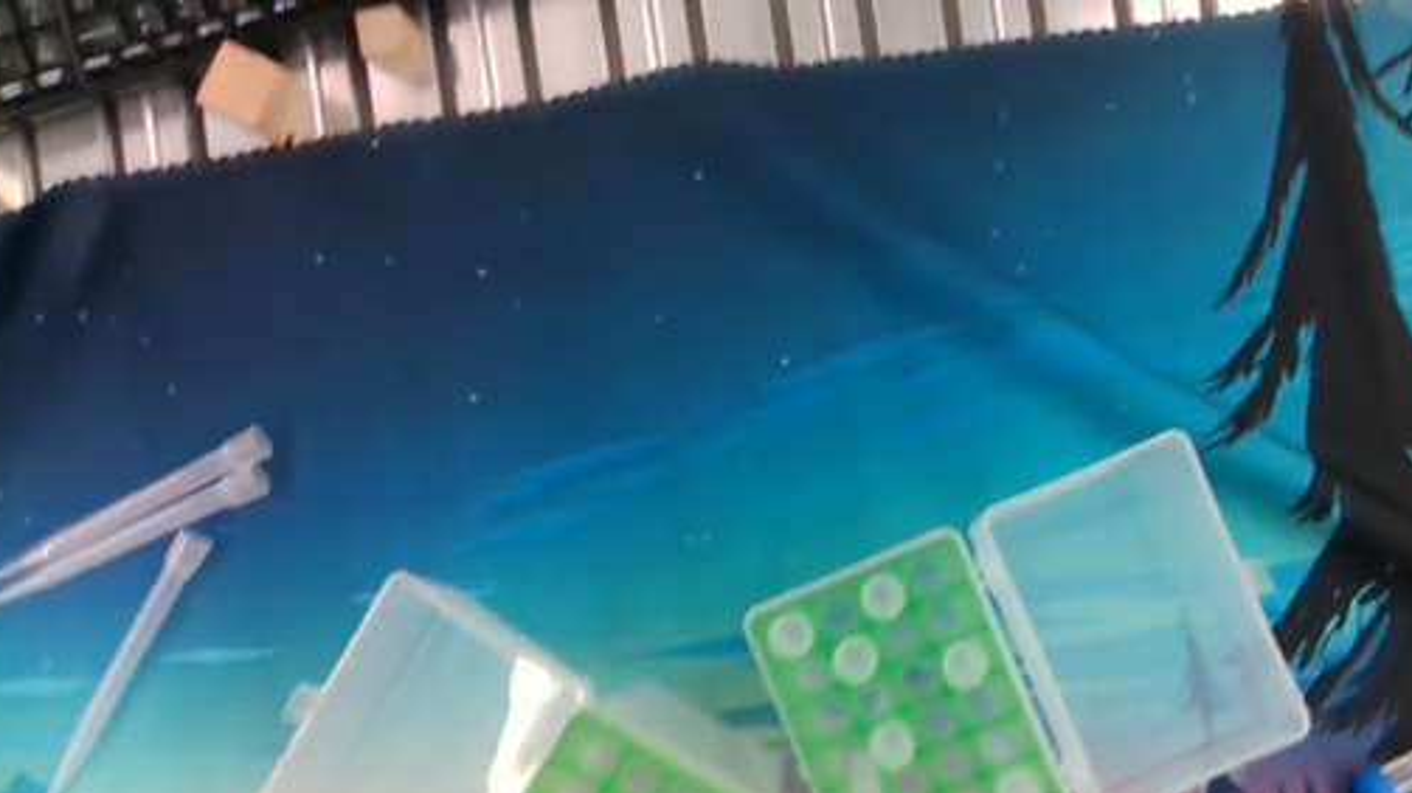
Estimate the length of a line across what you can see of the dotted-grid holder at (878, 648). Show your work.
Physical size ≈ 8.4 cm
Opposite edges: (805, 770), (1016, 682)
Size in pixels = √((1016 − 805)² + (770 − 682)²) = 229 px
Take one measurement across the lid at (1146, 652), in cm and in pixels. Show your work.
Physical size ≈ 15.6 cm
Opposite edges: (1069, 476), (1202, 780)
Size in pixels = √((1202 − 1069)² + (780 − 476)²) = 332 px
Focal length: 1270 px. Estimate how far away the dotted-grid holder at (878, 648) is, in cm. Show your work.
Distance = focal length × physical size / size in pixels = 1270 × 8.4 / 229 = 46.6 cm
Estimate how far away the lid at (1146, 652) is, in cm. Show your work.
Distance = focal length × physical size / size in pixels = 1270 × 15.6 / 332 = 59.7 cm
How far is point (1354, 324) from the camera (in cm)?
60.3
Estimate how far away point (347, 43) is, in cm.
60.5
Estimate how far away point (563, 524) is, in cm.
60.2
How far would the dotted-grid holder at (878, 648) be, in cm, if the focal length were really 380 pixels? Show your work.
Distance = focal length × physical size / size in pixels = 380 × 8.4 / 229 = 13.9 cm
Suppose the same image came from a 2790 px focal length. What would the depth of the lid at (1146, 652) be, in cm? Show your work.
Distance = focal length × physical size / size in pixels = 2790 × 15.6 / 332 = 131.1 cm
